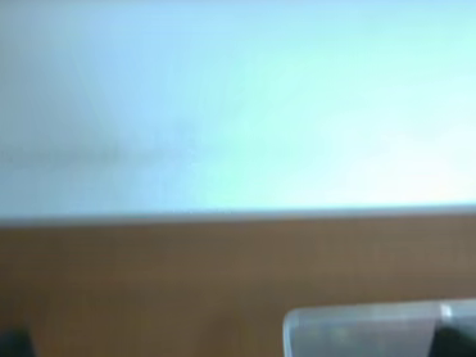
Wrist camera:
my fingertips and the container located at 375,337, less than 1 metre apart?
yes
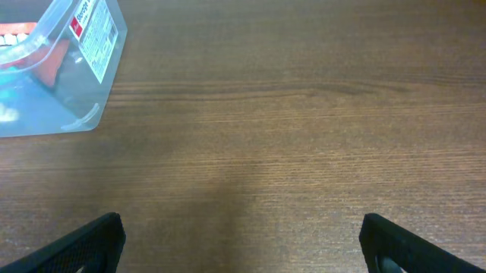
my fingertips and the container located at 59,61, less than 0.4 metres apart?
yes
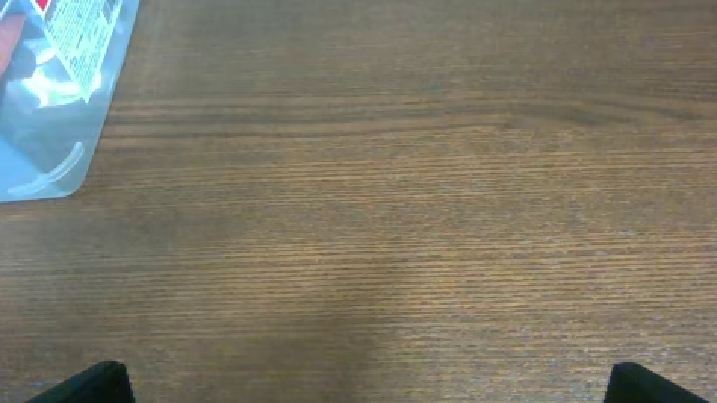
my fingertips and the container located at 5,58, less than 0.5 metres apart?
yes
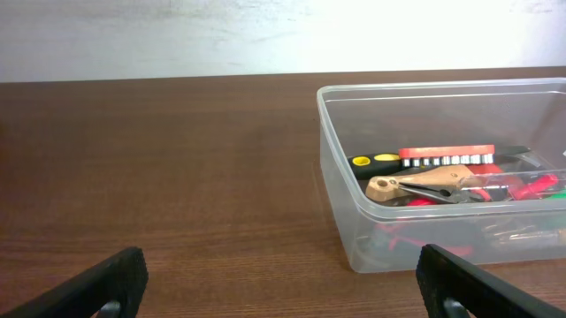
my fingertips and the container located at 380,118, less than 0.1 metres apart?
no
